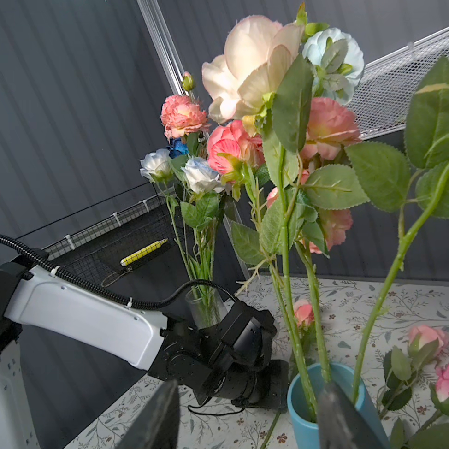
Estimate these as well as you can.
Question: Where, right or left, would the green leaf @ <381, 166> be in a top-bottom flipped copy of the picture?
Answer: right

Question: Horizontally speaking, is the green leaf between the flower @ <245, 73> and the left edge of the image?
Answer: no

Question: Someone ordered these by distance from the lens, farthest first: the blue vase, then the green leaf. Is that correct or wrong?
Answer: correct

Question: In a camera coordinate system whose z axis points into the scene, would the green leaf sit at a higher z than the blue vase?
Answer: no

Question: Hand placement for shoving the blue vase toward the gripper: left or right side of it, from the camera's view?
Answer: right

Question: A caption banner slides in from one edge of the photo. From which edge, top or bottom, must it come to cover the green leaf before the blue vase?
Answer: top

